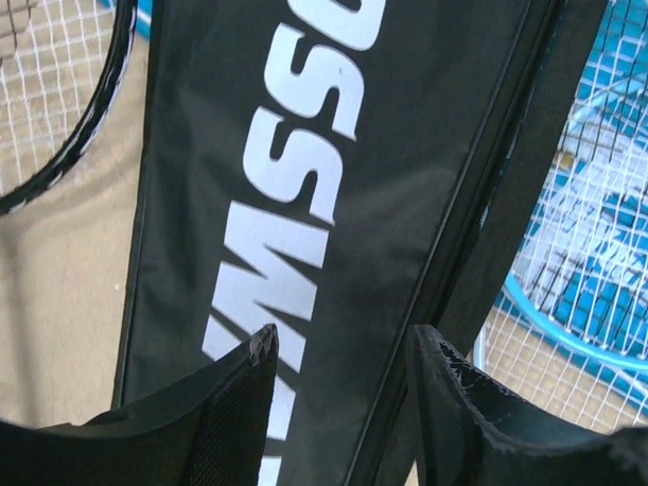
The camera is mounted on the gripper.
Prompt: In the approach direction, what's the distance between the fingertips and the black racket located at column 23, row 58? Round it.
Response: Around 0.14 m to go.

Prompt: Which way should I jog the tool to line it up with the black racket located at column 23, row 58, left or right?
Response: Going by the photo, left.

